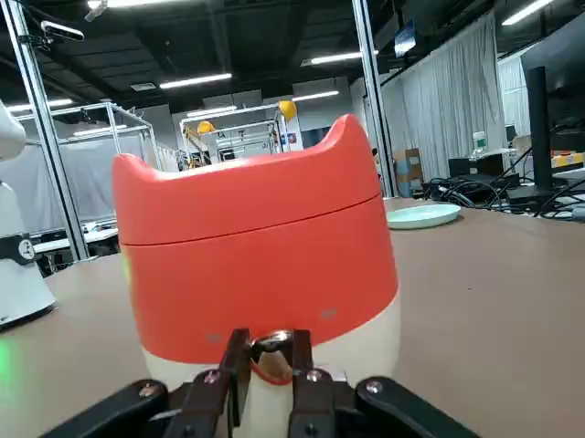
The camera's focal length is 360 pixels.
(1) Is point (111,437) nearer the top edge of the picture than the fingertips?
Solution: no
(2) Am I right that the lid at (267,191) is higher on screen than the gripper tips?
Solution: yes
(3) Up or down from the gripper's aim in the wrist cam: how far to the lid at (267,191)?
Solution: 6.7 cm up
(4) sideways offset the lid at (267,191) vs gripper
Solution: 0.4 cm left
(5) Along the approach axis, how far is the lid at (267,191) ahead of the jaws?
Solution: 1.5 cm
